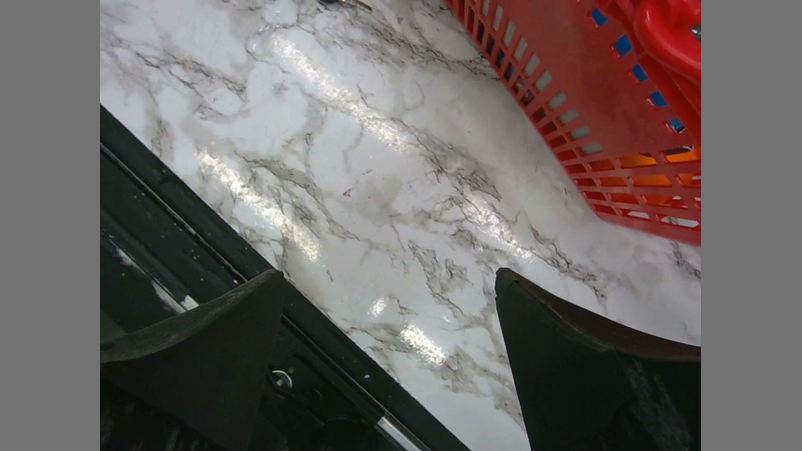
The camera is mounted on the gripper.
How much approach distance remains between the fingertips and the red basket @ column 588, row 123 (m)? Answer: The red basket @ column 588, row 123: 0.132 m.
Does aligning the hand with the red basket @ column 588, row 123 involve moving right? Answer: yes
